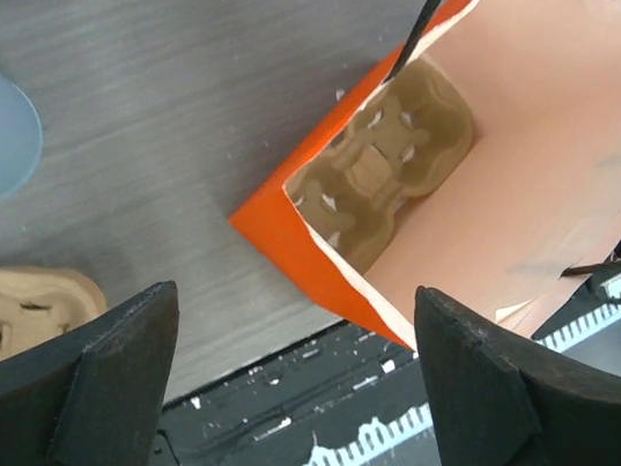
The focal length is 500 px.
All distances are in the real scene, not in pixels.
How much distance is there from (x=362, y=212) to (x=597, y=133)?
195mm

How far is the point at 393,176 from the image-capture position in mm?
443

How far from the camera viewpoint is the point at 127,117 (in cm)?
41.4

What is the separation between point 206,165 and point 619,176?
0.30 metres

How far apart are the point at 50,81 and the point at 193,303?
0.706 feet

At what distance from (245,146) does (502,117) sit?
0.21m

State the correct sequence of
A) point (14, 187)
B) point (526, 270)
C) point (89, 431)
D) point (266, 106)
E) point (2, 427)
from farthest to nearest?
point (266, 106), point (14, 187), point (526, 270), point (89, 431), point (2, 427)

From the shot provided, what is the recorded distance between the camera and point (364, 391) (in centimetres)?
46.4

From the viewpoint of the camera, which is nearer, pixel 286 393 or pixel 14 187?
pixel 14 187

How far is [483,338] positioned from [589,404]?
0.04 metres

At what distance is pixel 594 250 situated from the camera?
0.23 metres

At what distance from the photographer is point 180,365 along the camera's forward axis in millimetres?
425

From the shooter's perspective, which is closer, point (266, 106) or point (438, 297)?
point (438, 297)

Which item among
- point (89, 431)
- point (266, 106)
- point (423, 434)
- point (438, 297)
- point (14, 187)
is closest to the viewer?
point (89, 431)

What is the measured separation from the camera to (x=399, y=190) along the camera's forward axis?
0.44 m

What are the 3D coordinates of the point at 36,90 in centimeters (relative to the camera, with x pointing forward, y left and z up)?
(39.6, 22.0, 11.4)

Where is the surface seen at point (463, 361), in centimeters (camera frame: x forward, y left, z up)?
(10.7, -3.3, -2.7)

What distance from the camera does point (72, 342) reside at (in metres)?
0.10

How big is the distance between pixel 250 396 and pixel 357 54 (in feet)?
1.07

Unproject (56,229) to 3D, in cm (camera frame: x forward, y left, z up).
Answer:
(40.0, 20.6, 0.3)

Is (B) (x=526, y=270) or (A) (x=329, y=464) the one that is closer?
(B) (x=526, y=270)

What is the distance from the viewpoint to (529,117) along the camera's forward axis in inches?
14.77

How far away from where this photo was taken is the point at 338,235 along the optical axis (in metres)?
0.45
